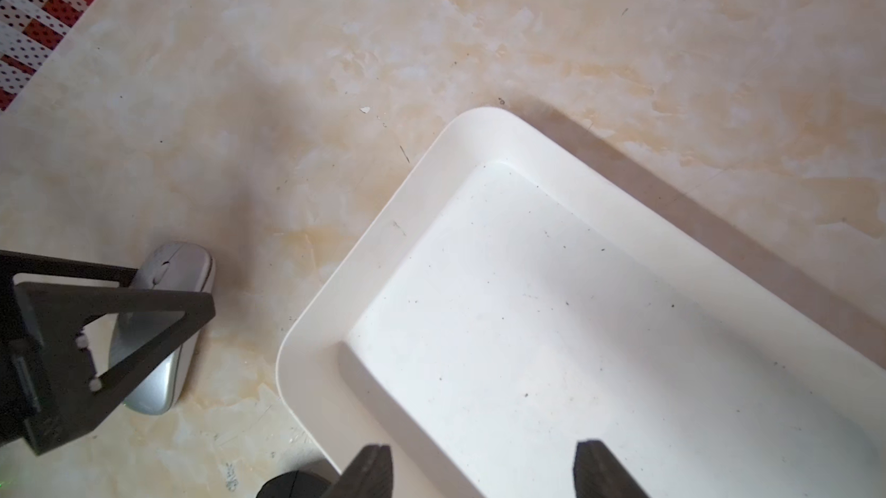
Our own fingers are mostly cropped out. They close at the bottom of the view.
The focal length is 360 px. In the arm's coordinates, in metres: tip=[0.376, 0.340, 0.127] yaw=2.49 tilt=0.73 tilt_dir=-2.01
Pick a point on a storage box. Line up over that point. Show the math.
Storage box: at (570, 314)
Spot straight below the gripper: (513, 418)
Gap right in the image ≈ 0.034 m
Gap up in the image ≈ 0.054 m
Image right, in the arm's axes = (cos(yaw), sin(yaw)) = (cos(2.49), sin(2.49)) = (-0.795, 0.606)
Image up, in the arm's axes = (-sin(yaw), cos(yaw)) = (-0.606, -0.795)
Move = gap right × image right + gap up × image up = 0.034 × (-0.795, 0.606) + 0.054 × (-0.606, -0.795) = (-0.060, -0.022) m
Target = tip + move = (0.376, 0.340) + (-0.060, -0.022) = (0.316, 0.318) m
Length of the move = √((-0.060)² + (-0.022)²) = 0.064 m
Already lined up (within 0.02 m)? 0.064 ≥ 0.02, so no
